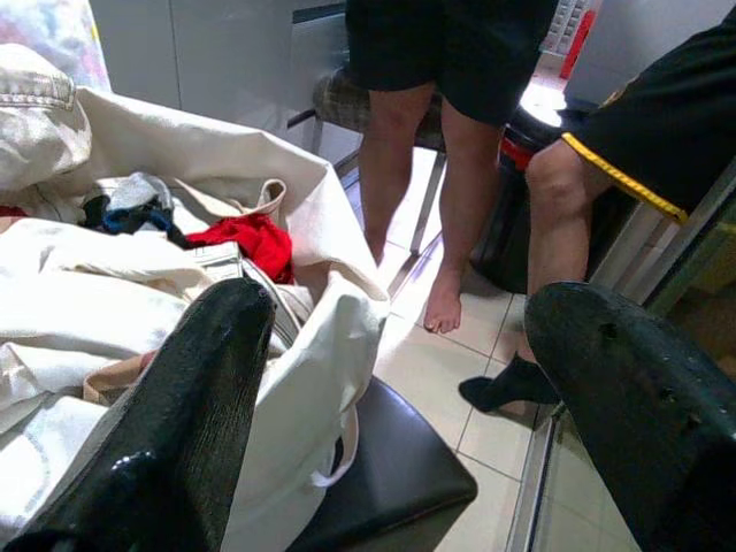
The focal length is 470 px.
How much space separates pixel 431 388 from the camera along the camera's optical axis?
0.985 meters

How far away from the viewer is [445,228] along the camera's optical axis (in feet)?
3.539

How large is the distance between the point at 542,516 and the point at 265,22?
1.054m

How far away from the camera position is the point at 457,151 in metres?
0.944

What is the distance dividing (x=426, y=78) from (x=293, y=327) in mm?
656

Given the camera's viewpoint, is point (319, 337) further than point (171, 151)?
No

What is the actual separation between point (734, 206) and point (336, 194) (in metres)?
0.558

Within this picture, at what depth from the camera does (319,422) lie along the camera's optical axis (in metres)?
0.303

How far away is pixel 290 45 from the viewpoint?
1.019m

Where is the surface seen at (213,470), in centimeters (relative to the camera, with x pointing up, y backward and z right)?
(-2.9, -6.9, -2.3)

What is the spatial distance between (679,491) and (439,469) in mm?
519

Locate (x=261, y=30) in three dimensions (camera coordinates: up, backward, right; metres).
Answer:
(0.484, -0.925, -0.211)

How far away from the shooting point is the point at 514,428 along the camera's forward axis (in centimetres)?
95.5

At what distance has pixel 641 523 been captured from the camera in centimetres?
7.1

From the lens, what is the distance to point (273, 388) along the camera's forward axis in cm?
22.6

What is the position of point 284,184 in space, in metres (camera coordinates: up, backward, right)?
(0.086, -0.453, -0.080)

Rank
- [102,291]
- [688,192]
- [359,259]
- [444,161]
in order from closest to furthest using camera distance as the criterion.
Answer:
[102,291]
[359,259]
[688,192]
[444,161]

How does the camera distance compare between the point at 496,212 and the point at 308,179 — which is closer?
the point at 308,179

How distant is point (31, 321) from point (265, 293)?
0.658ft

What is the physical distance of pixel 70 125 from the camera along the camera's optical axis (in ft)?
1.261

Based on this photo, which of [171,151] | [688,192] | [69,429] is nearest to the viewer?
[69,429]

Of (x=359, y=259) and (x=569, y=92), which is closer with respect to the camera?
(x=359, y=259)

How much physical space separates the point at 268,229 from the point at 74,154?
0.556 ft
